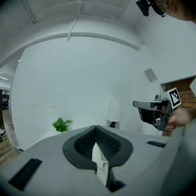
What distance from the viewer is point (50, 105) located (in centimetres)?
52.6

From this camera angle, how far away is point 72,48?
23.34 inches

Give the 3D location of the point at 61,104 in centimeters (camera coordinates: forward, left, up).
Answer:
(55.2, 39.2, -7.4)

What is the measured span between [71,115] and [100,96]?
1.203 feet

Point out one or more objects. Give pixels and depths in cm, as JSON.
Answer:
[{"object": "plant", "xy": [61, 124], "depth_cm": 43.2}]

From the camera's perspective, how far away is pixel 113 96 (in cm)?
66.0

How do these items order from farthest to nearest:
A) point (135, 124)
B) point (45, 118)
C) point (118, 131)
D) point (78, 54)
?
point (135, 124) > point (78, 54) > point (45, 118) > point (118, 131)

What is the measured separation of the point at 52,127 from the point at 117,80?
37.47 inches

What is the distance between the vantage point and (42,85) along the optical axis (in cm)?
51.2

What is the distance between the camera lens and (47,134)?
1.367ft

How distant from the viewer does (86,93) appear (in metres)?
0.607

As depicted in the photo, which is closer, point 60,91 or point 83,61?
point 60,91

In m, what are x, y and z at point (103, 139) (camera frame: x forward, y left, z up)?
(0.080, -0.009, -0.066)

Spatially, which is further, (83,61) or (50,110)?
(83,61)

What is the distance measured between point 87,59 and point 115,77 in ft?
1.318

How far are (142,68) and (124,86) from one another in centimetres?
55.0

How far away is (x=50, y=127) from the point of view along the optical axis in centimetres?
51.1

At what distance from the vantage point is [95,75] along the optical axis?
631 mm
